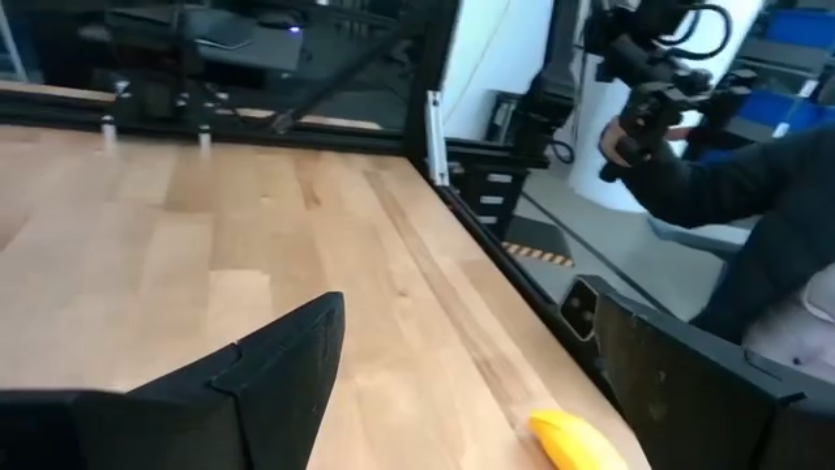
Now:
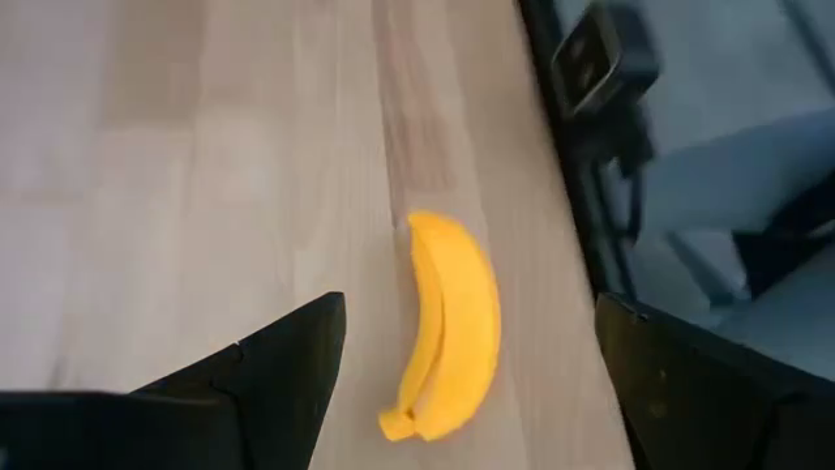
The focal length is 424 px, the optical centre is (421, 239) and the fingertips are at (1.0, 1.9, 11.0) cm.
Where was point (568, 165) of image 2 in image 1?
[594, 374]
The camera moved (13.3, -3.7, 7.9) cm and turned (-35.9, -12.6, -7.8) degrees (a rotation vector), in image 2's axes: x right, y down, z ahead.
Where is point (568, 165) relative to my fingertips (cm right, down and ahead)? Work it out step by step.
Same point in image 1: (594, 374)
Lens distortion: small
Without the rotation = (594, 374) rotated by (35.9, 12.6, 7.8) degrees = (710, 131)
Disparity in x = 710 - 568 = 142 px
Pixels from centre = 710 - 421 = 289 px
Depth = (focal length * move right - pixels from centre * move ahead) / disparity = (424 * 13.3 - 289 * 7.9) / 142 = (5639.2 - 2283.1) / 142 = 3356.1 / 142 = 23.6 cm
Right of the camera = (x - centre x) * depth / focal length = (568 - 421) * 23.6 / 424 = 8.2 cm
Down from the camera = (y - centre y) * depth / focal length = (165 - 239) * 23.6 / 424 = -4.1 cm
From the fingertips = (right, down, depth) - fingertips = (8.2, -4.1, 23.6) - (1.0, 1.9, 11.0) = (7.2, -6.0, 12.6) cm
Is that point where the fingertips would close? no
